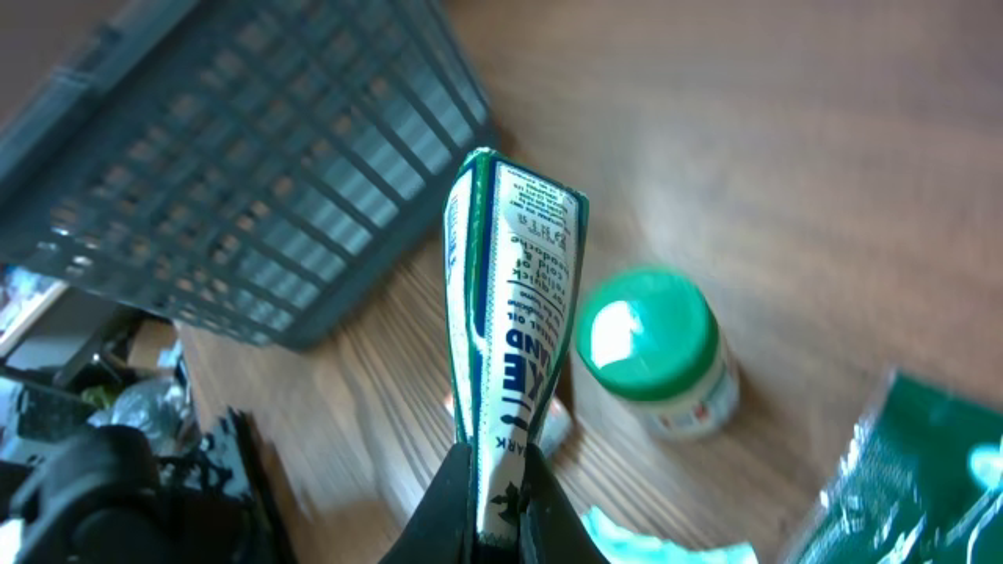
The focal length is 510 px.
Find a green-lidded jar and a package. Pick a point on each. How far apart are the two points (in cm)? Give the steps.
Green-lidded jar: at (652, 350), depth ≈ 23.2 cm
Package: at (906, 509), depth ≈ 21.1 cm
Difference in the image plane ≈ 12.0 cm
Depth difference = 23.2 - 21.1 = 2.1 cm
Straight-line distance = sqrt(difference in the image plane^2 + depth difference^2) = sqrt(12.0^2 + 2.1^2) = 12.2 cm
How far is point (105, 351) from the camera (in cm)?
220.3
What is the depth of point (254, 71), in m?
0.353
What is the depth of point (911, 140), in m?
0.306
